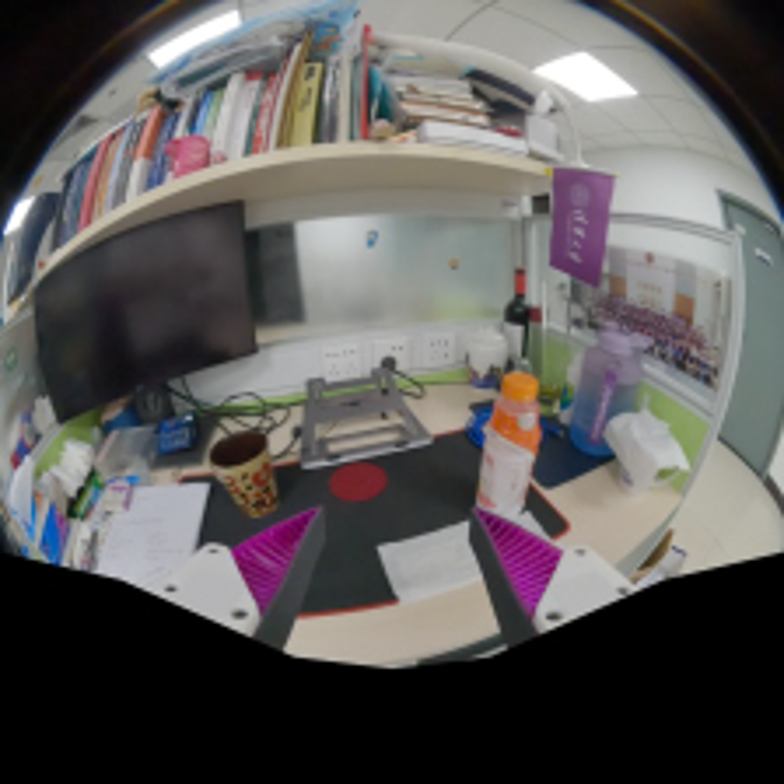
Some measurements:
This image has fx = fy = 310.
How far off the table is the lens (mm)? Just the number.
327

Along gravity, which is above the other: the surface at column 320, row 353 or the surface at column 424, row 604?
surface at column 320, row 353

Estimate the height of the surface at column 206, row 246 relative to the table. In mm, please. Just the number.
386

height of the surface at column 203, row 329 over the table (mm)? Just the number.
227

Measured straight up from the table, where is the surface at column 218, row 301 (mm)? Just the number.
272

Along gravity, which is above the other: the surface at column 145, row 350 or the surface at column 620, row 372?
surface at column 145, row 350

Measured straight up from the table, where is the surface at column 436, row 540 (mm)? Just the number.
0

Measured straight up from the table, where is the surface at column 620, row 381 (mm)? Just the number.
158

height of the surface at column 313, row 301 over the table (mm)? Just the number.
225

